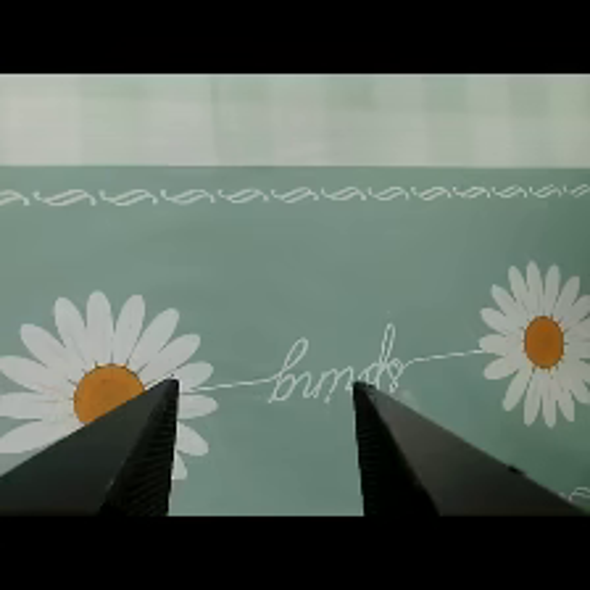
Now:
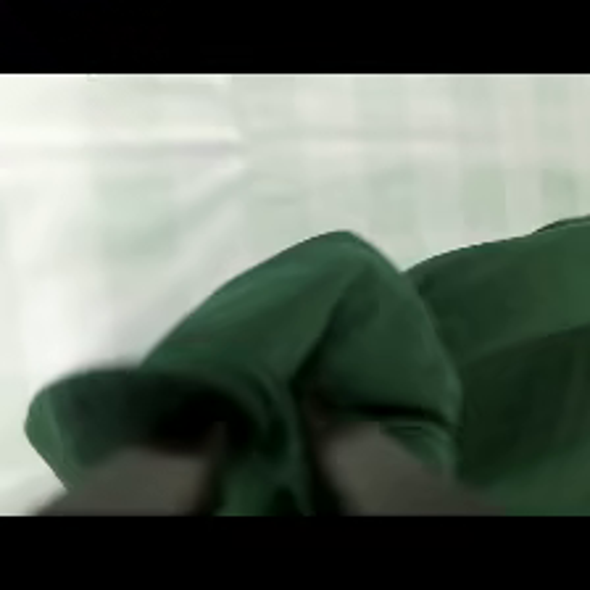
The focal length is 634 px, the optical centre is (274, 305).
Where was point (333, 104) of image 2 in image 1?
out of view
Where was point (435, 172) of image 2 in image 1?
out of view
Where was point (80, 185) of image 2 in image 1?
out of view
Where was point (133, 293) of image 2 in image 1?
out of view
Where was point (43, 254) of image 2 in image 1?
out of view
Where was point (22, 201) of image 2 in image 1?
out of view
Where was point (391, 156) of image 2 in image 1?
out of view
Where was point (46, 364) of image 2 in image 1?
out of view
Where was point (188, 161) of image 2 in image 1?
out of view
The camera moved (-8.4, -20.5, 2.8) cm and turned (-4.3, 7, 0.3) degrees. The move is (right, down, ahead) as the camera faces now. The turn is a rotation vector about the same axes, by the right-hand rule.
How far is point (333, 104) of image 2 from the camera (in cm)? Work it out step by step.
Same point in image 1: out of view, so can't triangulate
Depth ≈ 36.2 cm
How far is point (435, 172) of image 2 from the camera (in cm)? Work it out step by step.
Same point in image 1: out of view, so can't triangulate
Depth ≈ 40.0 cm
